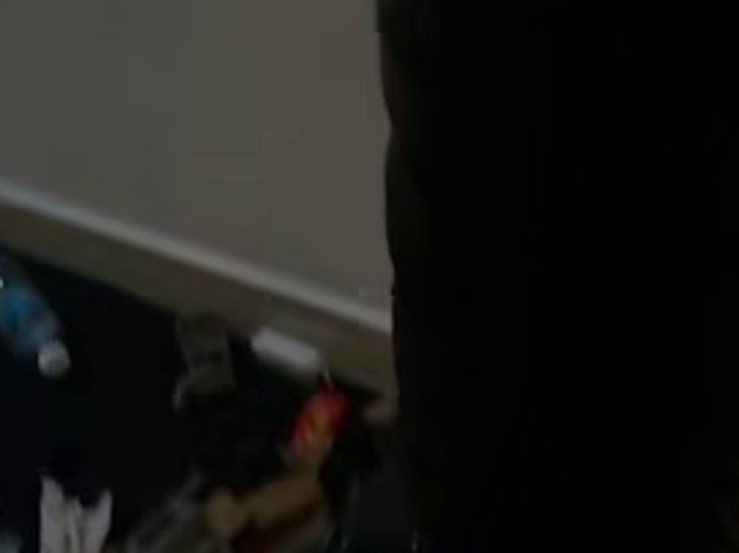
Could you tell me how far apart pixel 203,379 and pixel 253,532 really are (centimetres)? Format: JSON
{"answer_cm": 21.6}
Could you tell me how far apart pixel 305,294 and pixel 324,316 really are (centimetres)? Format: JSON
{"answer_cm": 2.9}
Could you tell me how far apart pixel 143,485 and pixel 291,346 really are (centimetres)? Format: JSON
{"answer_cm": 20.3}
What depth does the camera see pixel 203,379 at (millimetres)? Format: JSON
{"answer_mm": 1145}
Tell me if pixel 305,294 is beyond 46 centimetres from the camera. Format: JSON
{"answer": true}
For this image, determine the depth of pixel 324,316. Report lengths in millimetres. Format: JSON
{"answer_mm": 1103}
